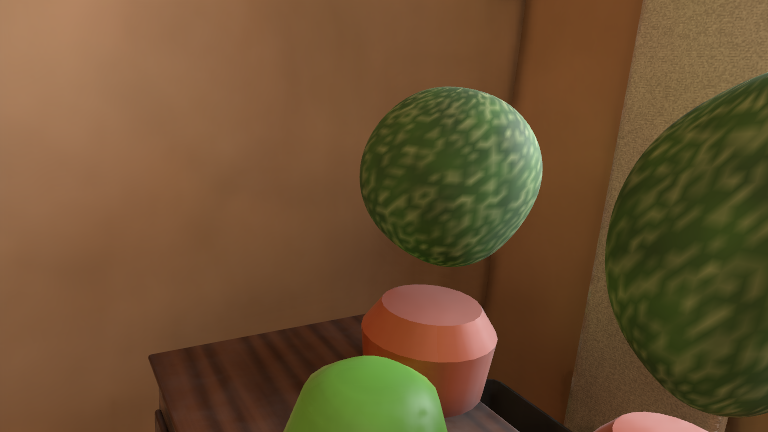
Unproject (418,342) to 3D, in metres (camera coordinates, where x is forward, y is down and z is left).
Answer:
(0.698, 0.167, -0.046)

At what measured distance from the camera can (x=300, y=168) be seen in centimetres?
108.0

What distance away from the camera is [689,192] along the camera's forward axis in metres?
0.429

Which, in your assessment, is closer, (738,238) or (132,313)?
(738,238)

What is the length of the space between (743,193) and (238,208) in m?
0.842

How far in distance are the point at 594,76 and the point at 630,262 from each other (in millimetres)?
789

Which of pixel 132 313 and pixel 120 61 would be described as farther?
pixel 132 313

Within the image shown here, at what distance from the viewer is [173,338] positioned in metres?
1.025

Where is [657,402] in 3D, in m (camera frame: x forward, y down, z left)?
(0.997, 0.352, -0.516)

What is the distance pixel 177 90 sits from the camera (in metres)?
0.918

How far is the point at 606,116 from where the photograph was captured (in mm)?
1126

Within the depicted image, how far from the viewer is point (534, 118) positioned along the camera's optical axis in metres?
1.290

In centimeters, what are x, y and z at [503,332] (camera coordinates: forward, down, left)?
(142.7, 31.5, -32.3)

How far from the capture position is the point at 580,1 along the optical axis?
116.1 cm

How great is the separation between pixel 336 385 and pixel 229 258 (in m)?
0.599

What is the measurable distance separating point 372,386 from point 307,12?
29.66 inches

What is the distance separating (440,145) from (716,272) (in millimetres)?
309

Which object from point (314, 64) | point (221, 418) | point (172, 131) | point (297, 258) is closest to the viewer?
point (221, 418)

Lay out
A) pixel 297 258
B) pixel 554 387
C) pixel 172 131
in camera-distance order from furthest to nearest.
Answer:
pixel 554 387 → pixel 297 258 → pixel 172 131

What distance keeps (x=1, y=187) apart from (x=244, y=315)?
48.1 centimetres

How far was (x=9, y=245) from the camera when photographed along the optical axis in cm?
84.2

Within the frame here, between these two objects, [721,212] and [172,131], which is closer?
[721,212]

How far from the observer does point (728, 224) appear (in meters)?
0.402
